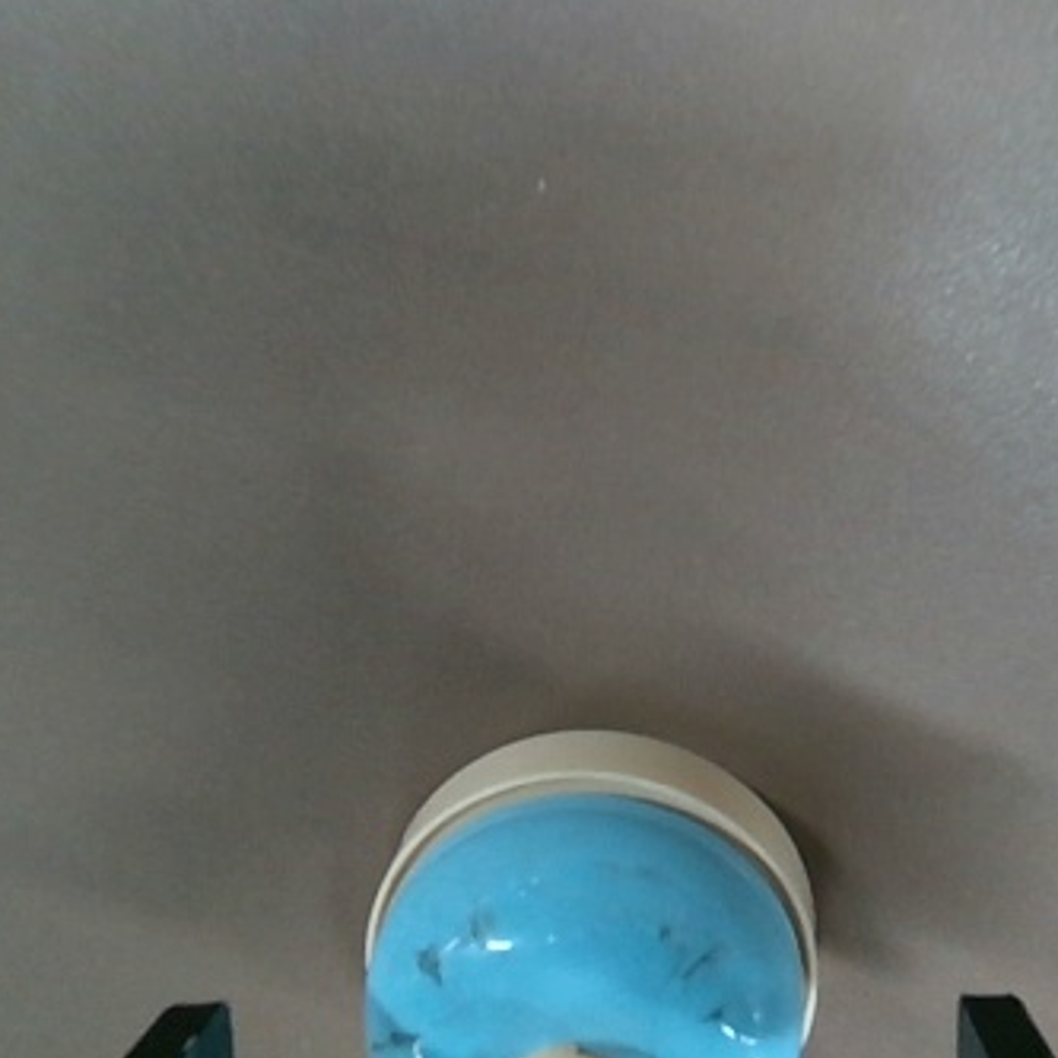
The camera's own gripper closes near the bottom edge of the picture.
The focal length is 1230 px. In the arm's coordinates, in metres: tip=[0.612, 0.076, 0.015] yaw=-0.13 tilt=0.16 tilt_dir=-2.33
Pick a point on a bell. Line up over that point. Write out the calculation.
Bell: pixel (583, 1015)
Going straight down, the gripper lands at: (596, 1021)
Offset right in the picture: about 0.000 m
Offset up in the picture: about 0.012 m
Picture right, in the arm's axes = (cos(yaw), sin(yaw)) = (cos(-0.13), sin(-0.13)) = (0.992, -0.130)
Picture up, in the arm's axes = (-sin(yaw), cos(yaw)) = (0.130, 0.992)
Move = offset right * picture right + offset up * picture up = 0.000 * (0.992, -0.130) + 0.012 * (0.130, 0.992) = (0.002, 0.012) m
Goal = tip + move = (0.612, 0.076) + (0.002, 0.012) = (0.614, 0.088) m
Length of the move = sqrt(0.002^2 + 0.012^2) = 0.012 m
Already lined up (within 0.02 m)? 0.012 < 0.02, so yes
